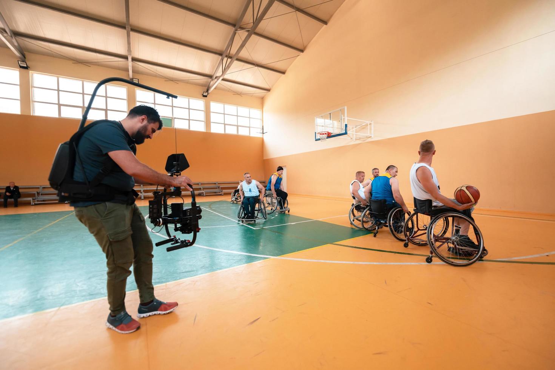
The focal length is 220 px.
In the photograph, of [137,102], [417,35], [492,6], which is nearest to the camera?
[492,6]

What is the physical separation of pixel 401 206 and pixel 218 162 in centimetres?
1276

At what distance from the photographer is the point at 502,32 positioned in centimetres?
574

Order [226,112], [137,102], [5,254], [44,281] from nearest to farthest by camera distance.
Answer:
[44,281], [5,254], [137,102], [226,112]

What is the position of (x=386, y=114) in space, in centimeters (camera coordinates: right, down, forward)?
(409, -264, 846)

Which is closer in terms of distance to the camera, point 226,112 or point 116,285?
point 116,285

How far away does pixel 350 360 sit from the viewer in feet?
4.09

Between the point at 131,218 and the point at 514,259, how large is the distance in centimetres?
402

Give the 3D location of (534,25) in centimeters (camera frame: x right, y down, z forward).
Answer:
(607, -376, 530)

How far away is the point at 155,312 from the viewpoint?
67.4 inches

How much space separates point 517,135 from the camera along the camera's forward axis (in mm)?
5637

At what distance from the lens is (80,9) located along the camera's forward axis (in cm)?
850

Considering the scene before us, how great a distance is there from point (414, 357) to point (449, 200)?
1.88 m

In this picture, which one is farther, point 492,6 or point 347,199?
point 347,199

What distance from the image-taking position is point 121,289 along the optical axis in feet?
4.96

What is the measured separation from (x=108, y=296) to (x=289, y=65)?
14304 mm

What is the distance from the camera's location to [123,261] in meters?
1.47

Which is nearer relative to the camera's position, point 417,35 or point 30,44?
point 417,35

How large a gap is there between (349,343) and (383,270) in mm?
1267

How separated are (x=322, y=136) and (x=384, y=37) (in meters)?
4.18

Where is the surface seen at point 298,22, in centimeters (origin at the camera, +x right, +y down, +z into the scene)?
(98, -762, 1050)

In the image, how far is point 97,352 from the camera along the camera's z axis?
4.40 ft

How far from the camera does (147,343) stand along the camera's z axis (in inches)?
55.6
